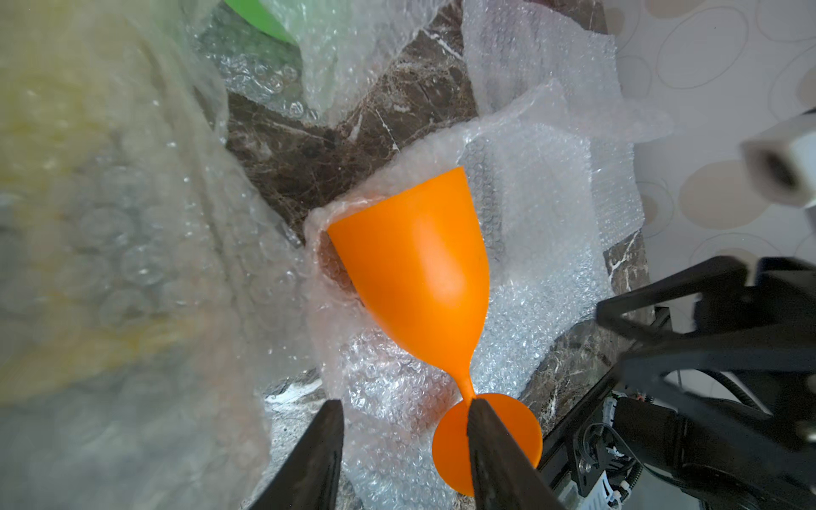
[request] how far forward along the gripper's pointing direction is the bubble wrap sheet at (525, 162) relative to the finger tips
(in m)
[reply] 0.260 m.
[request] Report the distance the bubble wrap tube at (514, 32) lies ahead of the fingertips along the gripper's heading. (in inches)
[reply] 13.2 in.
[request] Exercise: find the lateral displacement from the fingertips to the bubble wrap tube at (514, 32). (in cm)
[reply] Right: 12.7 cm.
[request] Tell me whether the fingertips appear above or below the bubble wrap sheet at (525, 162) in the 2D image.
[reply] Below.
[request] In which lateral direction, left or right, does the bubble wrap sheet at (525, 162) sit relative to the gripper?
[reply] Right.
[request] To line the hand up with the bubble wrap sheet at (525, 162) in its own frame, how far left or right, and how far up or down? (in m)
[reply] Right: 0.134 m, then up: 0.031 m.
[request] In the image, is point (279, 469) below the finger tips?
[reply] Yes.
